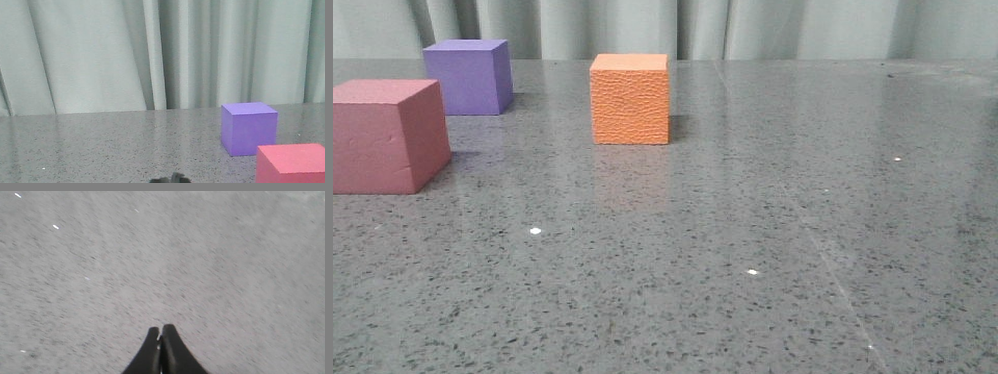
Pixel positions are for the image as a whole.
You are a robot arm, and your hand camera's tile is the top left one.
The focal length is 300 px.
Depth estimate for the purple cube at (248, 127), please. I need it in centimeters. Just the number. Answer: 40
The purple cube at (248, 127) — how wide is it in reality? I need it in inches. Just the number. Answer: 3
